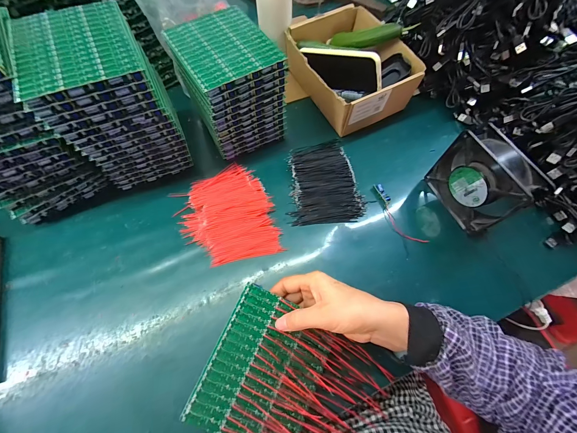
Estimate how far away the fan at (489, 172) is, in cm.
37.7
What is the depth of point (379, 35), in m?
0.48
